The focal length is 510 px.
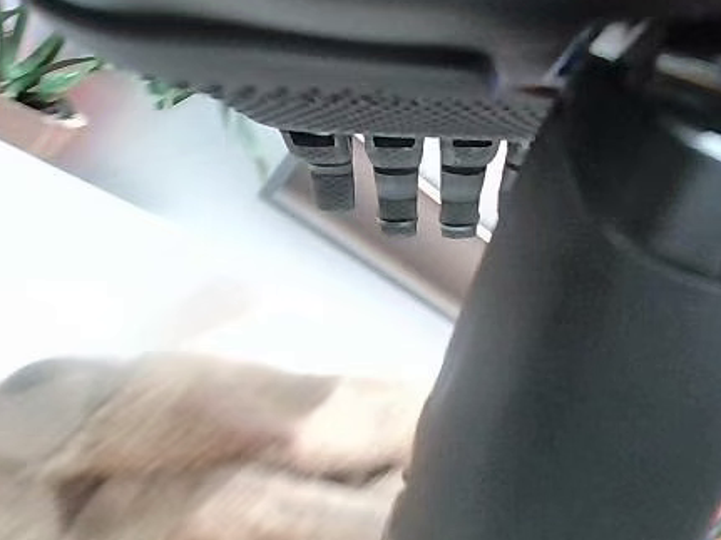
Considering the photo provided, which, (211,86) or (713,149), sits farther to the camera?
(211,86)

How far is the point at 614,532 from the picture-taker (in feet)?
0.21

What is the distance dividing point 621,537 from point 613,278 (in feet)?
0.12

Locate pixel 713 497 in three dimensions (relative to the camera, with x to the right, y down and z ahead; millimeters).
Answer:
(45, 29, 60)

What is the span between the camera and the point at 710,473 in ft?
0.19

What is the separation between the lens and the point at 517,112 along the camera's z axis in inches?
2.71

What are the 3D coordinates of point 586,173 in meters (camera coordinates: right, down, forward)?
(0.027, -0.011, 0.057)

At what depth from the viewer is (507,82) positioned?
0.06m

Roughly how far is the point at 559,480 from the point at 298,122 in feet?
0.21

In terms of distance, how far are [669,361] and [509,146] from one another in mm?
59

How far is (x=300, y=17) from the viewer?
57mm

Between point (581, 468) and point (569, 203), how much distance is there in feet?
0.11

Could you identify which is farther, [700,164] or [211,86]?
[211,86]

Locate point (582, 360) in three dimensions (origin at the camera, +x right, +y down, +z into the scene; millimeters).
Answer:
(28, 11, 60)

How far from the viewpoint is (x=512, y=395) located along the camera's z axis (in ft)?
0.22

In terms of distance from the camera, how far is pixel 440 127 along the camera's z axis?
0.08 metres

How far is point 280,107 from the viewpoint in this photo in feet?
0.25

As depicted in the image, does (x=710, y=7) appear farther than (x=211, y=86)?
No

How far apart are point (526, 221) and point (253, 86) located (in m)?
0.04

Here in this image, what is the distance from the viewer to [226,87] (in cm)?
7.0

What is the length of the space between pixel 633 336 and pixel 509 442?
22 mm
